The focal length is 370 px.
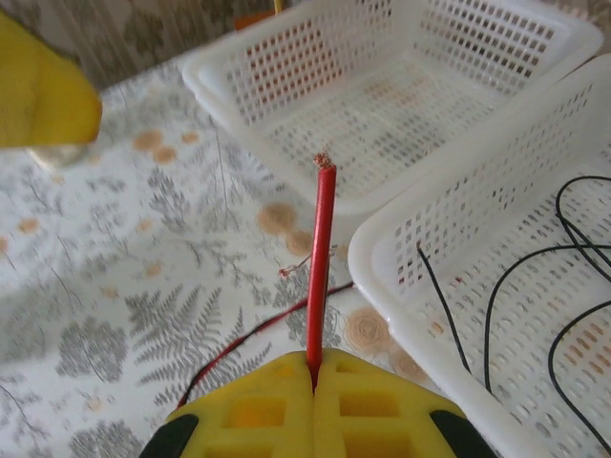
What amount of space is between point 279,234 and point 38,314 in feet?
0.773

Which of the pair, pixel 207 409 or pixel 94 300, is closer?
pixel 207 409

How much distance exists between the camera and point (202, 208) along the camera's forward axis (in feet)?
1.314

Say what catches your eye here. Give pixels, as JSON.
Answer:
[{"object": "red cable", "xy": [320, 259]}]

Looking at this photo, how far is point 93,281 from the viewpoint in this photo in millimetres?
358

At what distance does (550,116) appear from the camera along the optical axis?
0.314 meters

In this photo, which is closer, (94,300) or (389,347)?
(389,347)

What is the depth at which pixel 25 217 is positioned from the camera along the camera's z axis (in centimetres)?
41.2

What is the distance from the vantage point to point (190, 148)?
17.97 inches

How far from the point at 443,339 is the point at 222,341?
18.2 centimetres

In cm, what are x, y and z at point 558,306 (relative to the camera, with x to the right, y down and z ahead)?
(20.8, 6.5, 30.6)

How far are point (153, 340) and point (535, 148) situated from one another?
375mm

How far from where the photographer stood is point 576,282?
31.6 centimetres

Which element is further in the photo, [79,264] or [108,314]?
[79,264]

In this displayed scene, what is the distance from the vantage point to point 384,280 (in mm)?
269

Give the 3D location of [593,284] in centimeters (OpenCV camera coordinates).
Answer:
(24.3, 4.8, 31.4)

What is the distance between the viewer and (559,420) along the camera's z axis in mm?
259

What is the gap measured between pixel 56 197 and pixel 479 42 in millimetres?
531
